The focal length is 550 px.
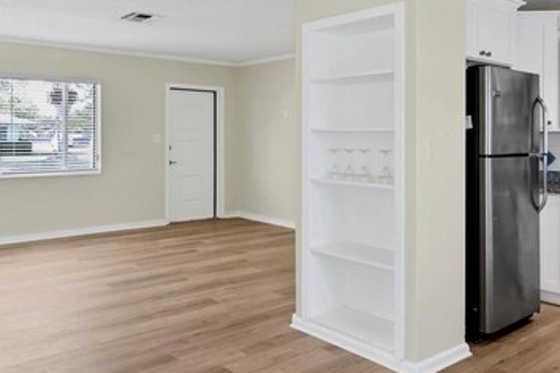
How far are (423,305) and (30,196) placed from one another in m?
5.21

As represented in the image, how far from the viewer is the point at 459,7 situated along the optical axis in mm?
3176

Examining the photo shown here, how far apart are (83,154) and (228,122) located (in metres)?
2.36

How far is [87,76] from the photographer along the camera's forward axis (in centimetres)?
697

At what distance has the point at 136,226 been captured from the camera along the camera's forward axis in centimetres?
759

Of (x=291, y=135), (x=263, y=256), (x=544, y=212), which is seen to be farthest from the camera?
(x=291, y=135)

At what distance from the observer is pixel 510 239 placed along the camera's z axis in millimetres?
3666

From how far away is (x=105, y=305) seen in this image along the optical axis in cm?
427

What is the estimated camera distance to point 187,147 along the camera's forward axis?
324 inches

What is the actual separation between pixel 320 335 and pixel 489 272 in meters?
1.13

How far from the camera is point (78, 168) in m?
6.97

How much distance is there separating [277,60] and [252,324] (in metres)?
4.84

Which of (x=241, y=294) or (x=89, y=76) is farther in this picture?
(x=89, y=76)

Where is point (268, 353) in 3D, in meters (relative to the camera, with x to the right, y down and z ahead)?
(-0.07, 0.99, 3.39)

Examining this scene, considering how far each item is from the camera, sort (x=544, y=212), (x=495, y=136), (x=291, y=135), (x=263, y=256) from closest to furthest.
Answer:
(x=495, y=136) → (x=544, y=212) → (x=263, y=256) → (x=291, y=135)

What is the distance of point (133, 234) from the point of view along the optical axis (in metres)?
7.16

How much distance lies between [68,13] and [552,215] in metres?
4.49

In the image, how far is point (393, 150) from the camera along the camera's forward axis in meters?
3.40

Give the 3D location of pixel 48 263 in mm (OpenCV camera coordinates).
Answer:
(-2338, 765, 5588)

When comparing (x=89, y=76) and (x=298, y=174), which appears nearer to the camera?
(x=298, y=174)

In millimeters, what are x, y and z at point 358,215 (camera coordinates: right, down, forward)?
(526, 191, 3770)

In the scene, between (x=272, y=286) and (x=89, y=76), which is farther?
(x=89, y=76)

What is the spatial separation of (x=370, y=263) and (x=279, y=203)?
476cm
